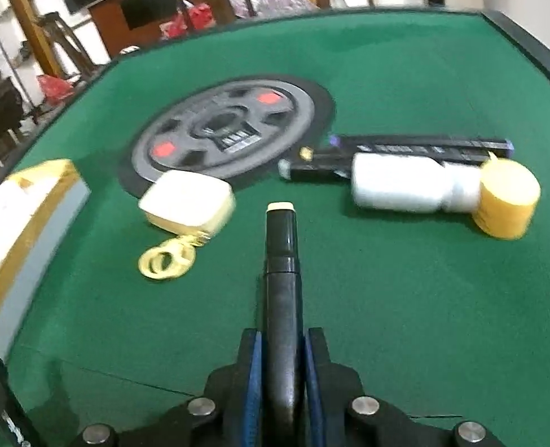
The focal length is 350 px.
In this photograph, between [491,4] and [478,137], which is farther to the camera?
[491,4]

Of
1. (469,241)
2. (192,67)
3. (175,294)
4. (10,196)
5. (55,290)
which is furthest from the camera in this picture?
(192,67)

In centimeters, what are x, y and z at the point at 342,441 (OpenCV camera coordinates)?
(1.4, 4.6, 6.3)

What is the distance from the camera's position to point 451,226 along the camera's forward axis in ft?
0.655

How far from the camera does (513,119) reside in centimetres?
26.3

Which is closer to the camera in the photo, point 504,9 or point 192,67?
point 192,67

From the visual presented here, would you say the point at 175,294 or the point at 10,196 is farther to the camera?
the point at 10,196

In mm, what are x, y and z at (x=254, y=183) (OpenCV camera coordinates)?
(-16, -31, 269)

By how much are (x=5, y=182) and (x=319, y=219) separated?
1.124 feet

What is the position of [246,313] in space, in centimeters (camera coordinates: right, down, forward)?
(-1.6, 5.1, 19.2)

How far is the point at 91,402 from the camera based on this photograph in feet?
0.555

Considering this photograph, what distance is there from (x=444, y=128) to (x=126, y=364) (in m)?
0.303

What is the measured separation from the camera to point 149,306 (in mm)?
210

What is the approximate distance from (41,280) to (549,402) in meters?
0.371

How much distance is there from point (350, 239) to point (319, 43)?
0.381m

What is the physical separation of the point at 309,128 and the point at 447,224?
0.512 ft

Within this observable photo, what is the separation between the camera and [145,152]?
0.348 meters

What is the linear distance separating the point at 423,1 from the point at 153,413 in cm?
234.8

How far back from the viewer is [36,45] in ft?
6.927

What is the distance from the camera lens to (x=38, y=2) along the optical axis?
6.198 feet

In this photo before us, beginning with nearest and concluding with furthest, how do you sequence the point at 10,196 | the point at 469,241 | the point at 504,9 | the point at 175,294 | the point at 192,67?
1. the point at 469,241
2. the point at 175,294
3. the point at 10,196
4. the point at 192,67
5. the point at 504,9

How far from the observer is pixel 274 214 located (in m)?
0.152

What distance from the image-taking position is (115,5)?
1.967 meters
